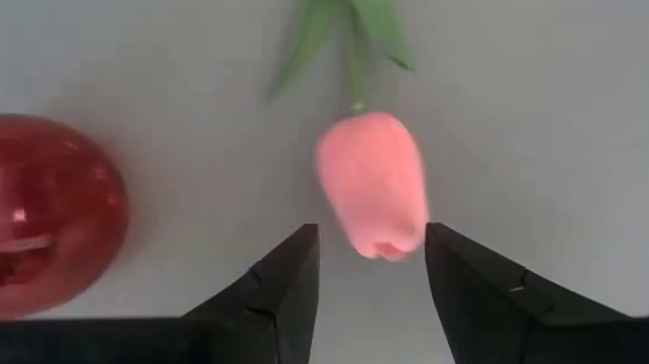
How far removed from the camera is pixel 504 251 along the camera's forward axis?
131 millimetres

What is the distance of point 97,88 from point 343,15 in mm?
96

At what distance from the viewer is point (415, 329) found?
133 mm

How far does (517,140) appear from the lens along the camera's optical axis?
0.429 feet

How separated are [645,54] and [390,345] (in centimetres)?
14.0

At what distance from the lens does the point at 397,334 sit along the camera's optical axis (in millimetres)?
134

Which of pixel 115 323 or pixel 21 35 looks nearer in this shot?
pixel 115 323

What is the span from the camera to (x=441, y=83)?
132 mm

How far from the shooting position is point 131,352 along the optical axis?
3.6cm

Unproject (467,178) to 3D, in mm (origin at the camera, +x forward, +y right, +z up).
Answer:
(132, 52, 1)

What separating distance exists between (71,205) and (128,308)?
0.044 metres

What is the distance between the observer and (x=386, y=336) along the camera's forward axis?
13.4 centimetres

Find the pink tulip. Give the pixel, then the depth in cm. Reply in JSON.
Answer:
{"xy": [371, 185], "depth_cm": 11.1}

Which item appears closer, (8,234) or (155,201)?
(8,234)

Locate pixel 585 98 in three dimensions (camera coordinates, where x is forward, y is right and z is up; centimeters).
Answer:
(12.9, 9.5, 3.0)

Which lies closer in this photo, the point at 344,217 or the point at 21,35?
the point at 344,217

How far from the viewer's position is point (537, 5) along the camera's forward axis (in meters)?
0.130

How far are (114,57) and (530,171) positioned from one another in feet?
0.524
